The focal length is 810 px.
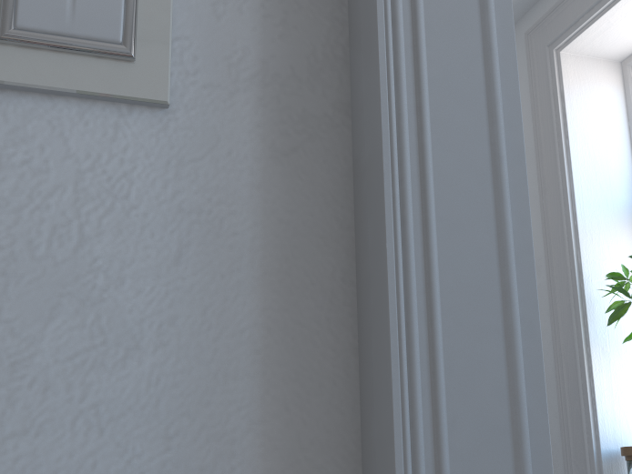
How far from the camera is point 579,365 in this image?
9.65 ft

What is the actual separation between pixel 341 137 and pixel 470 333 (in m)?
0.16

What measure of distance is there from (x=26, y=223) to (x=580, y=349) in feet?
9.08

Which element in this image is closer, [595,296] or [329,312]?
[329,312]

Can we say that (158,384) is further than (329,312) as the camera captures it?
No

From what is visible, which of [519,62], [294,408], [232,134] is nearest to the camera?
[294,408]

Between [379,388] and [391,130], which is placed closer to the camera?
[379,388]

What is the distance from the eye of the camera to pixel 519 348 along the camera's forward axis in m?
0.48

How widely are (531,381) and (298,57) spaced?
0.26 m

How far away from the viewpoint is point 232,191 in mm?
504

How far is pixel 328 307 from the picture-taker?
501 millimetres

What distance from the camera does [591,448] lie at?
284 cm

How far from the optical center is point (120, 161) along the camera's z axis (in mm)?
487

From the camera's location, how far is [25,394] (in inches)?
17.0

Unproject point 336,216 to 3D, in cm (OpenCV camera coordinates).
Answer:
(1, -1, 52)

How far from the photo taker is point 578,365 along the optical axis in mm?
2941

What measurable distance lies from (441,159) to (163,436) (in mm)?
234

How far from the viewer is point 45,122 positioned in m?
0.48

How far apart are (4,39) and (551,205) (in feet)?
9.66

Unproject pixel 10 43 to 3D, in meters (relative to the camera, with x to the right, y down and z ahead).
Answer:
(-0.18, -0.11, 0.48)

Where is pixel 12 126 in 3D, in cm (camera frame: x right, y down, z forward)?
(-18, -6, 47)

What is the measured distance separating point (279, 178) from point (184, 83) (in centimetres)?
8

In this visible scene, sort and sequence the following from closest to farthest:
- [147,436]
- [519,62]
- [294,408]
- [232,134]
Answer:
[147,436] → [294,408] → [232,134] → [519,62]
